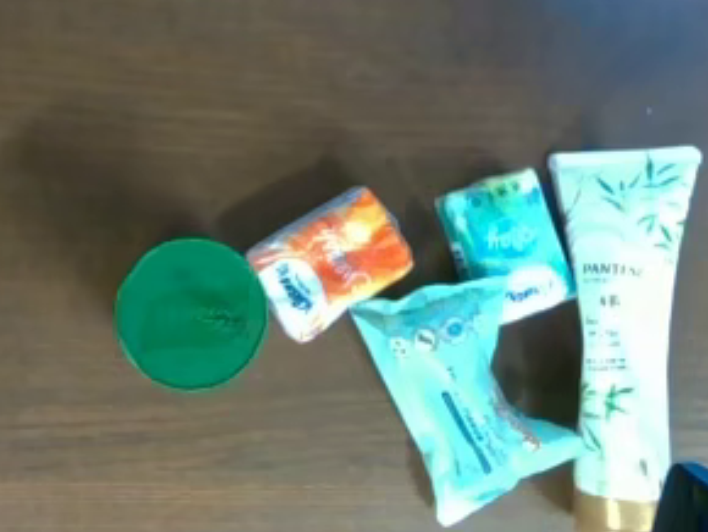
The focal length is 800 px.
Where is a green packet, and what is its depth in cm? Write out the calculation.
Location: (499, 228)
Endpoints: (483, 180), (529, 314)
Apparent size = sqrt((529 - 483)**2 + (314 - 180)**2) = 142 px
Physical size ~ 7.5 cm
Distance = focal length * physical size / apparent size = 800 * 7.5 / 142 = 42.3 cm
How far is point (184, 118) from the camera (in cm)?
42.8
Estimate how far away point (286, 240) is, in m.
0.41
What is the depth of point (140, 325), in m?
0.34
